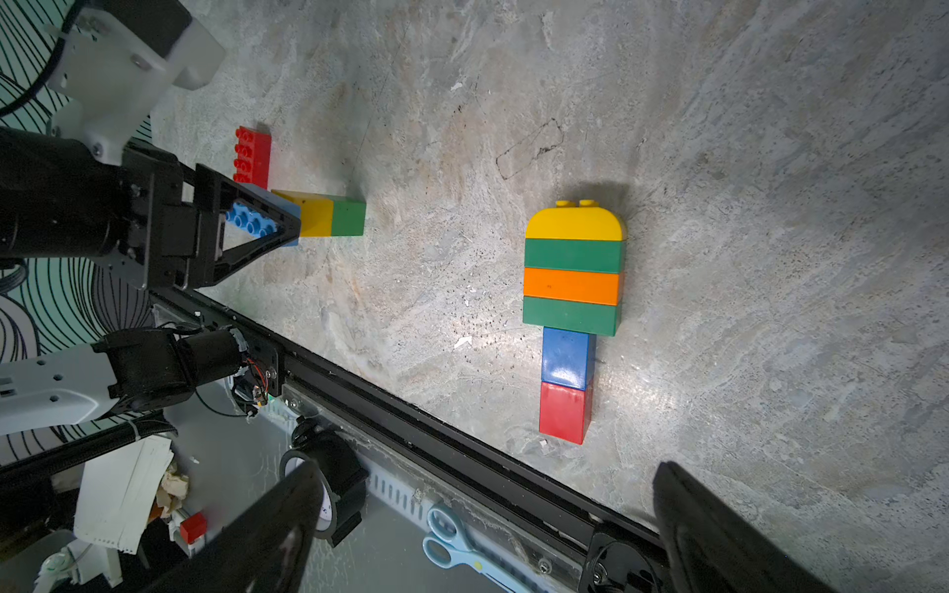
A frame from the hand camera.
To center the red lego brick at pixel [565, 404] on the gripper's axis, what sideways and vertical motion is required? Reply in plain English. To line the gripper up with the red lego brick at pixel [565, 404] in its own frame, it should move 57 mm right and 84 mm down.
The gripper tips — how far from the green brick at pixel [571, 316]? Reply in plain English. The green brick at pixel [571, 316] is 148 mm away.
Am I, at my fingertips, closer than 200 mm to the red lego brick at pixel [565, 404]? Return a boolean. true
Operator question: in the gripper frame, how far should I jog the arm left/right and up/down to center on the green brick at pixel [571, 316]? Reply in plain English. To center the green brick at pixel [571, 316] on the tool axis, the gripper moves 58 mm right and 26 mm down.
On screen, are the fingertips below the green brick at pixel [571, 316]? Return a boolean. True.
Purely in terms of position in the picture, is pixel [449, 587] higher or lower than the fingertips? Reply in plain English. In the picture, pixel [449, 587] appears lower than the fingertips.
